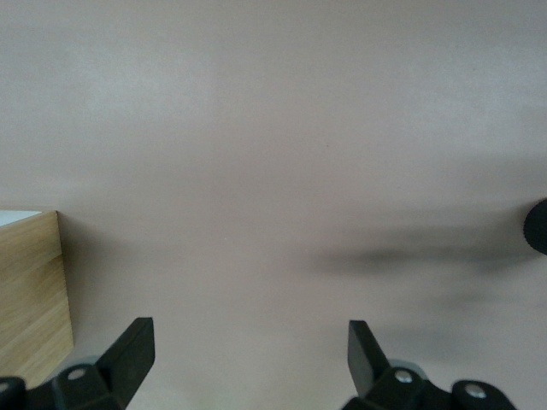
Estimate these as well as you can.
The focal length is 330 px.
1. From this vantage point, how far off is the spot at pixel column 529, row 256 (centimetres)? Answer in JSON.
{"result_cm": 53}
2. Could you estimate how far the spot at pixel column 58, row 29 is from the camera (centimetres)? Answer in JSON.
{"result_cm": 47}
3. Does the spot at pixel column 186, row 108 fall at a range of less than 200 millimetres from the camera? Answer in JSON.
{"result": false}
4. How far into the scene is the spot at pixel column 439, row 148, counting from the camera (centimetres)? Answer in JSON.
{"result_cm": 50}
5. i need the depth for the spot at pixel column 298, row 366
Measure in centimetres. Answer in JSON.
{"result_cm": 59}
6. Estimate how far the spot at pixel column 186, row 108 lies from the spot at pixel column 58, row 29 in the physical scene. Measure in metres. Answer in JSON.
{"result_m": 0.21}
